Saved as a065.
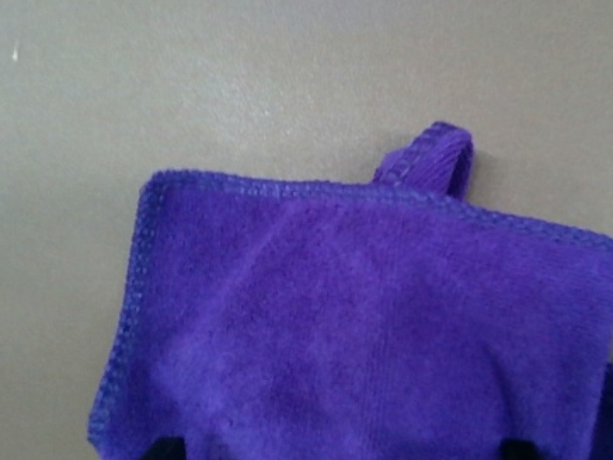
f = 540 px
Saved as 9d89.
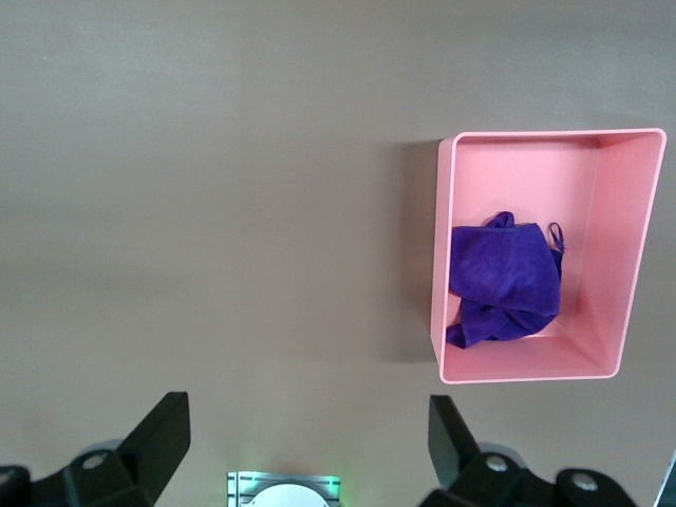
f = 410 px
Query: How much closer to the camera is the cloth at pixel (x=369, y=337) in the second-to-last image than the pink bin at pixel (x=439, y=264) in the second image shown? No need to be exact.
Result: 421 mm
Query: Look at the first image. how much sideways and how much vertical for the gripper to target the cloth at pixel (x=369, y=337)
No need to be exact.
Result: 7 mm right, 44 mm up
